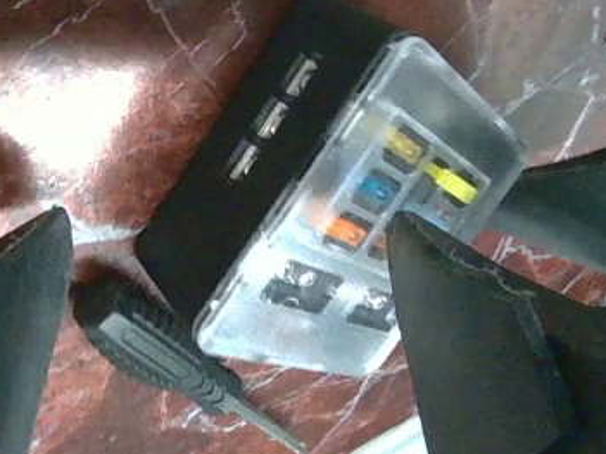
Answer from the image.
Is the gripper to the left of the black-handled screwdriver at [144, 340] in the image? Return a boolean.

false

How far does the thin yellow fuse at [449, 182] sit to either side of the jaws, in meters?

Looks like 0.065 meters right.

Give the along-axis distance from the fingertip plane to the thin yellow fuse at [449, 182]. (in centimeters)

About 2.6 centimeters.

